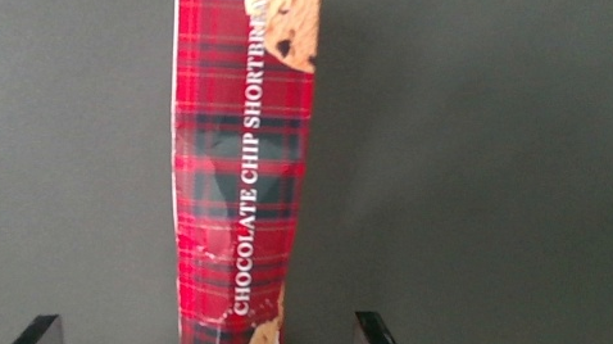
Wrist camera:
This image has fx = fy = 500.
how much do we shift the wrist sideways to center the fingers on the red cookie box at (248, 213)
0.014 m to the right

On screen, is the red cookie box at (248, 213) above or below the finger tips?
above

